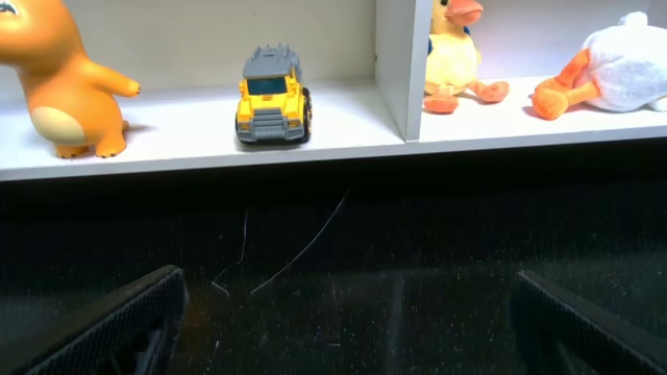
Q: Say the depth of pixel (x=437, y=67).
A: Approximately 13.7in
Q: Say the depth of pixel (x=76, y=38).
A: Approximately 10.4in
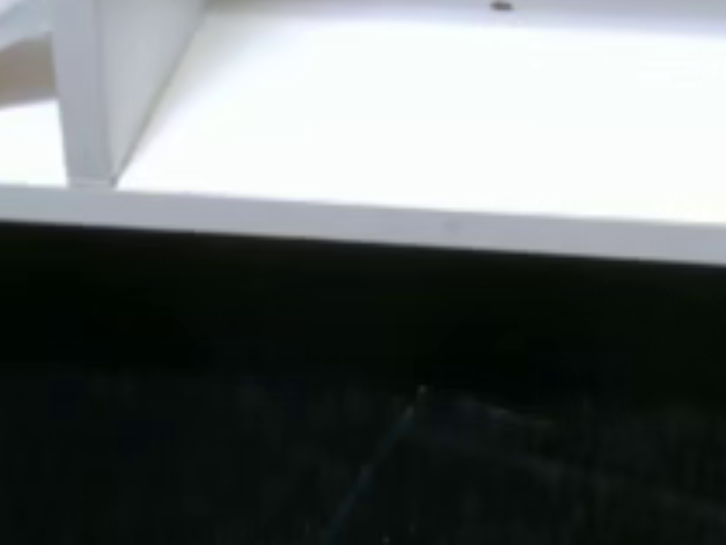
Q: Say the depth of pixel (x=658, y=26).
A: Approximately 16.8in
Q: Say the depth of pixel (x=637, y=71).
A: Approximately 15.4in
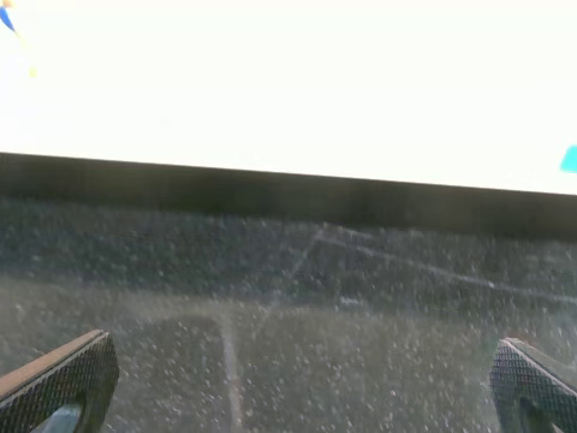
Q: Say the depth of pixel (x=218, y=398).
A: Approximately 9.4in
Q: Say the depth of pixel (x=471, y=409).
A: Approximately 9.1in
